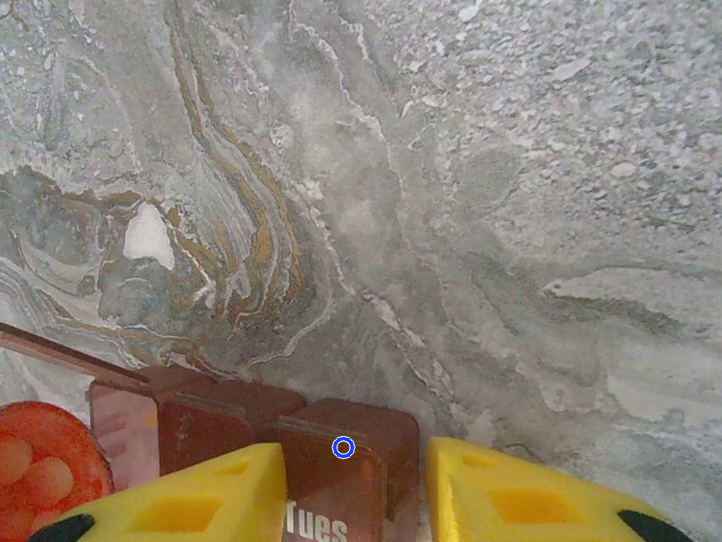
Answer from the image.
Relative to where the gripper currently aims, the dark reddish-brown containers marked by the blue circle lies 2 millimetres left and 7 millimetres up.
